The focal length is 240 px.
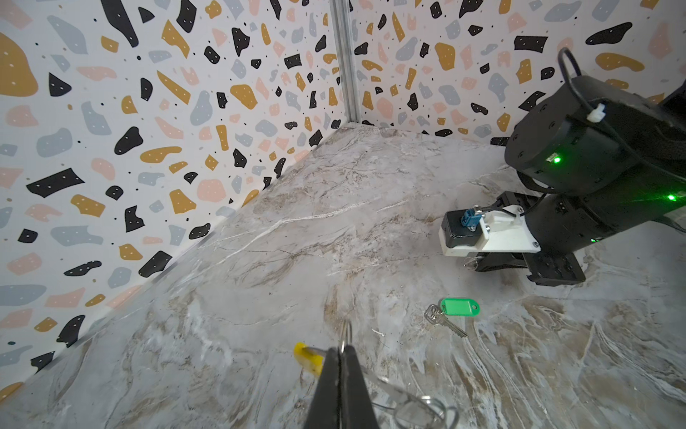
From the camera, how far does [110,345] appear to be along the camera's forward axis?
1.268 ft

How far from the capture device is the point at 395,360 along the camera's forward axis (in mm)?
297

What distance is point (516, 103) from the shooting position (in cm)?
53.2

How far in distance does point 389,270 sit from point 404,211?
0.13 meters

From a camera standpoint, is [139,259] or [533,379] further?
[139,259]

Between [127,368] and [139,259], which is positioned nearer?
[127,368]

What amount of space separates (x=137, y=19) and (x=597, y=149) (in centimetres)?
58.4

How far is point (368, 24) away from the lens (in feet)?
2.04

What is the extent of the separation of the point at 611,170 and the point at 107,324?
2.225 ft

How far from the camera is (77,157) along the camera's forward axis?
36.0 centimetres

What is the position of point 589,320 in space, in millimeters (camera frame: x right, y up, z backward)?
(302, -105, -286)

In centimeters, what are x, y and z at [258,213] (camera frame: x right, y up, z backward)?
(-17.7, 2.5, -53.8)

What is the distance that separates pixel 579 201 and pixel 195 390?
47.7 centimetres

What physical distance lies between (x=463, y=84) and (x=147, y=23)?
63.2cm

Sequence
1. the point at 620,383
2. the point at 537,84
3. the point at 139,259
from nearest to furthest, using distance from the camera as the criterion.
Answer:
1. the point at 620,383
2. the point at 139,259
3. the point at 537,84

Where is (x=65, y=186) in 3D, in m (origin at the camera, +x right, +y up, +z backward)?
(-0.409, 0.056, -0.359)

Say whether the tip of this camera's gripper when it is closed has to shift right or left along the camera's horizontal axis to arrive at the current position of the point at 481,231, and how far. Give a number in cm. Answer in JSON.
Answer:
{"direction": "right", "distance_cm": 14.8}

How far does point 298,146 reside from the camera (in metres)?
0.68

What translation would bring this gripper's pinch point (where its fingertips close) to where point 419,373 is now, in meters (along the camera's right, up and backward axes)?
(0.097, -0.111, -0.189)

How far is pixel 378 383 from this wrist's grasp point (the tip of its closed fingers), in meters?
0.23

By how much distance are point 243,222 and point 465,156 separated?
51.3 cm

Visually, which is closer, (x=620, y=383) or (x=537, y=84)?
(x=620, y=383)

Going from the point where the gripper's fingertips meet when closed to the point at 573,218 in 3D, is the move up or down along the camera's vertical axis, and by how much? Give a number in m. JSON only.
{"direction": "up", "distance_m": 0.057}

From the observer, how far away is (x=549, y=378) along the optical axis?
258 millimetres

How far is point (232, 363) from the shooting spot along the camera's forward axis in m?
0.33

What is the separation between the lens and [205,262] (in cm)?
47.0

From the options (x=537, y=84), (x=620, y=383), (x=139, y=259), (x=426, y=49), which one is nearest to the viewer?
(x=620, y=383)
